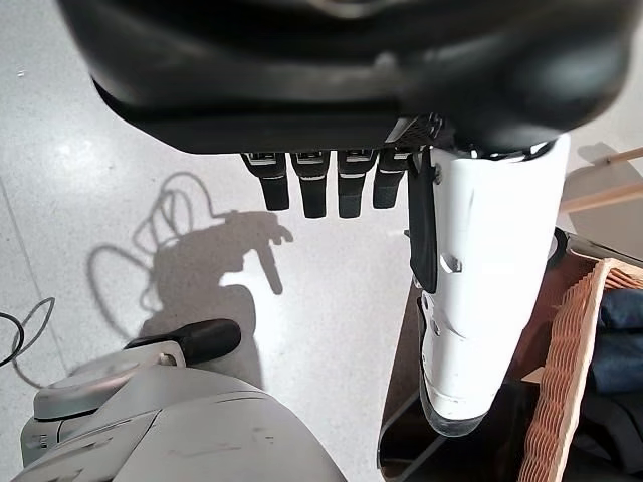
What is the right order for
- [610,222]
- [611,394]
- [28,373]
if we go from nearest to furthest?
[611,394], [28,373], [610,222]

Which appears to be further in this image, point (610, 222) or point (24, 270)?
point (610, 222)

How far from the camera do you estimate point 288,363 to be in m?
0.654

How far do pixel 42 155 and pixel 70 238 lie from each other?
0.514 feet

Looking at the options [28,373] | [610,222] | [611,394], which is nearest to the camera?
[611,394]

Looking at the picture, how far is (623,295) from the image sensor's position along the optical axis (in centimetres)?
36.7

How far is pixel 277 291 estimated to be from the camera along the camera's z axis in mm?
662

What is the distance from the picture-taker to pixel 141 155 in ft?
2.046

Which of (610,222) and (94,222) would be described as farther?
(610,222)

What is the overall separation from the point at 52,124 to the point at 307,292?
561 mm

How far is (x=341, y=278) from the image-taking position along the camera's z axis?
69.3 cm

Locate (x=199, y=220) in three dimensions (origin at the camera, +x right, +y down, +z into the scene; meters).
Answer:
(-0.257, -0.031, 0.640)

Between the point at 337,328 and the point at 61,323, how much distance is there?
1.616 feet

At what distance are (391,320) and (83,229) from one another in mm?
615

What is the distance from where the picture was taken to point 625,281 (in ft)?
1.221

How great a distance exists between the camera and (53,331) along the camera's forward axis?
0.556 m

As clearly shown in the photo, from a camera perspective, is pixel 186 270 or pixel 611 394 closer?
pixel 611 394

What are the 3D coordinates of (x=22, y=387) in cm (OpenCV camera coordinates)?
(-52.2, 25.7, 55.1)

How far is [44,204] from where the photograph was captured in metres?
0.569

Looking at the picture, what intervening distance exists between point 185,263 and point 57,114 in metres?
0.348

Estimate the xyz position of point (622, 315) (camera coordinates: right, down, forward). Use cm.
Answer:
(32.5, 8.9, 36.1)

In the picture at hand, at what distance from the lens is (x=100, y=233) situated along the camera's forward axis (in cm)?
58.9

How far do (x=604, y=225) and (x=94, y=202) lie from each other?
1.221 m
